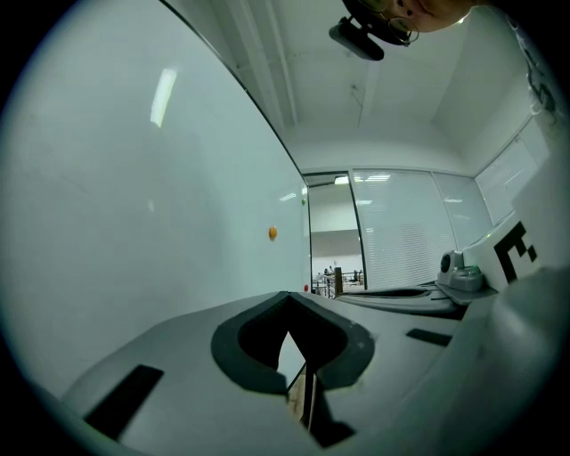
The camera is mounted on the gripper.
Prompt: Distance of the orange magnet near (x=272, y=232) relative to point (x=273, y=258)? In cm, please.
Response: Approximately 6.6 cm.

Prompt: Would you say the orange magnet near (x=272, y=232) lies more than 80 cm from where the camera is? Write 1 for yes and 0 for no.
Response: 0

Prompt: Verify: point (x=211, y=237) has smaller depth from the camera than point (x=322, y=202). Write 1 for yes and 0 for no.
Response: 1

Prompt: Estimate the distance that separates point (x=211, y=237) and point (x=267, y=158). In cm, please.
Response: Approximately 28.9 cm.

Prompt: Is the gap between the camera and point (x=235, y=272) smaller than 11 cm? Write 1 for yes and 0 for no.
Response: 0

